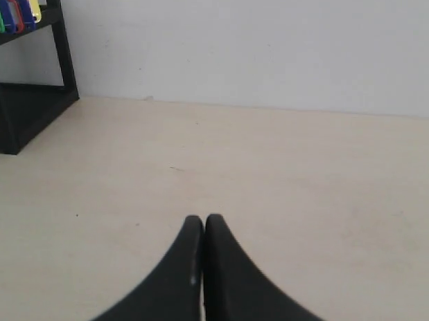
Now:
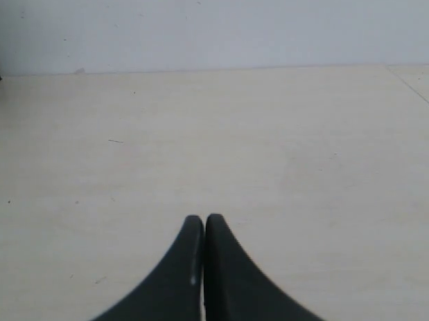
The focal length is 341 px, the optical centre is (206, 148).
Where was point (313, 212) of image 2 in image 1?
[376, 272]
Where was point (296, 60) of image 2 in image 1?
[363, 106]
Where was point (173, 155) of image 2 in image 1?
[231, 190]
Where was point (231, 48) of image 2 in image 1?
[296, 88]
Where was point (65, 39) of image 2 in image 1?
[140, 68]
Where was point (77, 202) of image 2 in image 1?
[137, 225]
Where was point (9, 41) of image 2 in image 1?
[91, 66]
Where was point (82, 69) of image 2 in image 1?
[151, 96]
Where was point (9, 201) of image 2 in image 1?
[77, 215]
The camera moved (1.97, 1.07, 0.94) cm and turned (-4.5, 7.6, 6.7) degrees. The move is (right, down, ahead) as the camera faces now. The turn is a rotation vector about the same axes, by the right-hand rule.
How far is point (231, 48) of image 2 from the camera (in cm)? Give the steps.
In image 1: (296, 88)
Lens distortion: small
With the camera's turn undone = (296, 88) rotated by (4.5, -7.6, -6.7) degrees = (241, 54)
Shift in x = 241 − 231 = 10 px
Pixels from centre = 241 − 206 = 35 px
Depth = (focal length × move right − pixels from centre × move ahead) ÷ shift = (341 × 1.97 − 35 × 0.94) ÷ 10 = (671.77 − 32.9) ÷ 10 = 638.87 ÷ 10 = 63.9 cm
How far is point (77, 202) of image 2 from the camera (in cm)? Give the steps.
In image 1: (137, 225)
Lens distortion: small
With the camera's turn undone = (137, 225) rotated by (4.5, -7.6, -6.7) degrees = (98, 210)
Shift in x = 98 − 77 = 21 px
Pixels from centre = 98 − 206 = -108 px
Depth = (focal length × move right − pixels from centre × move ahead) ÷ shift = (341 × 1.97 − (-108) × 0.94) ÷ 21 = (671.77 − (-101.52)) ÷ 21 = 773.29 ÷ 21 = 36.8 cm
